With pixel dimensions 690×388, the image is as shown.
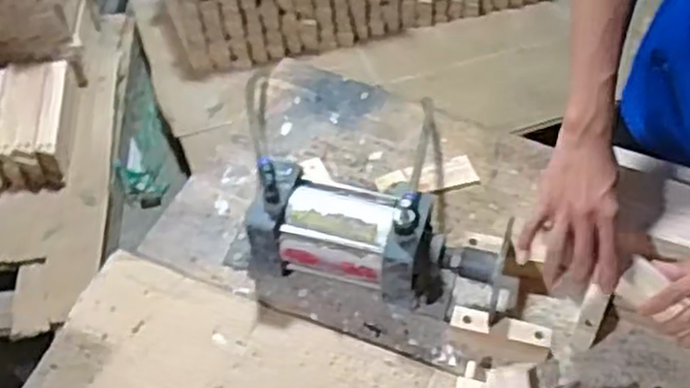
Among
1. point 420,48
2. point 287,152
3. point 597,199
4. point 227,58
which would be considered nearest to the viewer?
point 597,199

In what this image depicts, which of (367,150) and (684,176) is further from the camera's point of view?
(367,150)

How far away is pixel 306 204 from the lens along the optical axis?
82.5 cm

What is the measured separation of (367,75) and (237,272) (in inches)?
48.10

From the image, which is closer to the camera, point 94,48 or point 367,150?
point 367,150

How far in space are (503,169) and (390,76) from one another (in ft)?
4.077

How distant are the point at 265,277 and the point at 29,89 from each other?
119.3 centimetres

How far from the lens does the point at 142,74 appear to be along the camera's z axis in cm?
211.0

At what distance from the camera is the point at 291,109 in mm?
1051

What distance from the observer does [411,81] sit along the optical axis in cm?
220.3

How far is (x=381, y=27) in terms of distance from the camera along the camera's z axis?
2117 mm

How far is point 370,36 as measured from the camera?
2.116 meters

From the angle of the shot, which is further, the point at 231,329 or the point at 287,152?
the point at 287,152

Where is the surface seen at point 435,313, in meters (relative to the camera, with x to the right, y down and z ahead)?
(0.102, 0.135, 0.835)

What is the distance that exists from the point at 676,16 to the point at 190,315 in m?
0.665

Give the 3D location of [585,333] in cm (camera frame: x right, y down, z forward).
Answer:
(25.9, 15.0, 78.9)

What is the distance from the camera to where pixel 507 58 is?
2224 millimetres

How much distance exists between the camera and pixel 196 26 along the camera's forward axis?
6.263 ft

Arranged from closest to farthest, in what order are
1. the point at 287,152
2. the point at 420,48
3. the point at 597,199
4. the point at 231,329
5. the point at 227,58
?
the point at 597,199 < the point at 231,329 < the point at 287,152 < the point at 227,58 < the point at 420,48

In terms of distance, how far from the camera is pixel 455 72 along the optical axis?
222.8cm

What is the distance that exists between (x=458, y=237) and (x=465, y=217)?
32mm

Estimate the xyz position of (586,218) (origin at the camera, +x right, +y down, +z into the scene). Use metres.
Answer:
(0.232, 0.024, 0.710)

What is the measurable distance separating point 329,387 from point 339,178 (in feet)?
0.946
